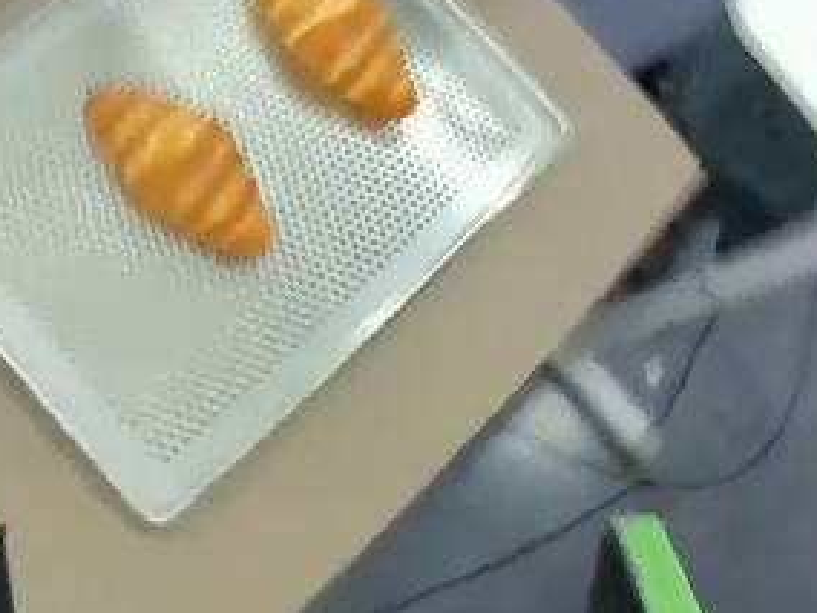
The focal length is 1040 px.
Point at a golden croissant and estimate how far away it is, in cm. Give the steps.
Pixel: (174, 159)
Edge pixels: (137, 92), (228, 255)
Size in pixels = sqrt((228 - 137)^2 + (255 - 92)^2) = 187 px
Real size: about 11.5 cm
Depth = focal length * real size / size in pixels = 1040 * 11.5 / 187 = 64.0 cm
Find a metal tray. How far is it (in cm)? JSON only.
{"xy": [168, 355], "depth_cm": 63.0}
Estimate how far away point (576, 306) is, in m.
0.721
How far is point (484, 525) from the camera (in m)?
1.616
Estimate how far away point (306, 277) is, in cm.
66.9
